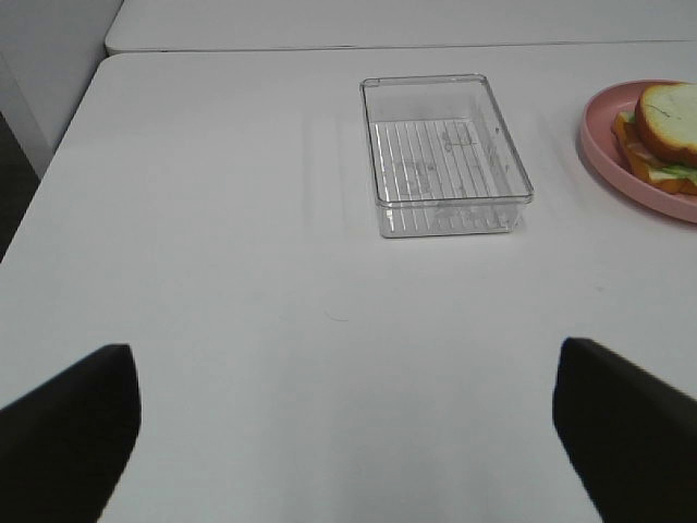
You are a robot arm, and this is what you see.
The point at <660, 479> is how far from the point at <673, 311>?
A: 0.403 m B: 0.183 m
A

For my depth test, please say which of the point at <102, 445> and the point at <153, 315> is the farther object.
A: the point at <102, 445> B: the point at <153, 315>
B

hey which is further back, the point at <225, 106> or the point at <280, 394>
A: the point at <280, 394> B: the point at <225, 106>
B

Is the point at <673, 311> nearer the camera than the point at <581, 417>, or is it the reverse?
A: the point at <673, 311> B: the point at <581, 417>
B

Give the depth of the point at <660, 479> relative to the camera.
A: 0.060 m B: 0.086 m C: 0.124 m
B

dist the point at <102, 445> to the point at <280, 394>?
A: 0.079 m B: 0.544 m C: 0.150 m D: 0.286 m
D

For the log: distance between the point at <225, 106> and the point at <153, 315>?
A: 0.282 m B: 0.416 m C: 0.192 m
A

